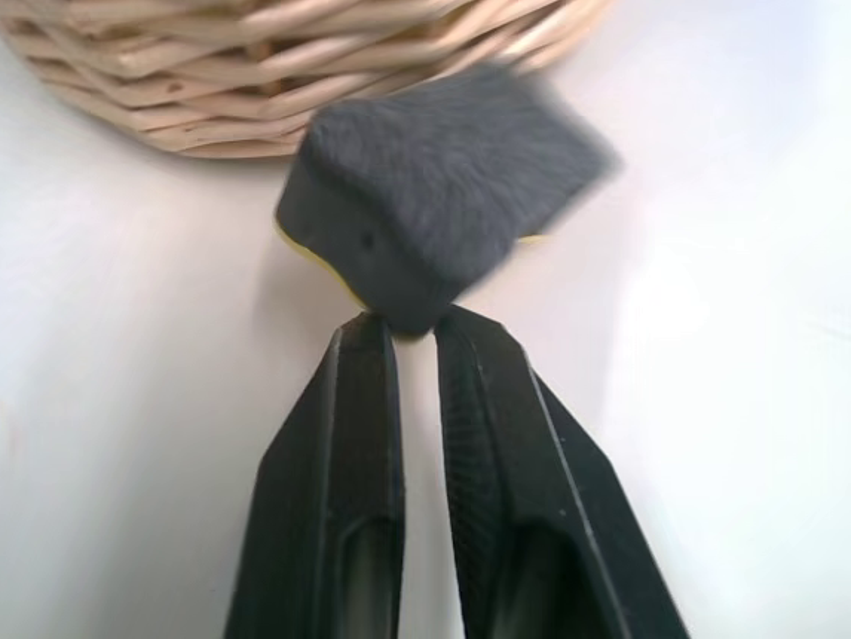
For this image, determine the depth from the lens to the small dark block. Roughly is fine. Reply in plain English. 84 mm from the camera.
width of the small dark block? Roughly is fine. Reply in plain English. The small dark block: about 34 mm.
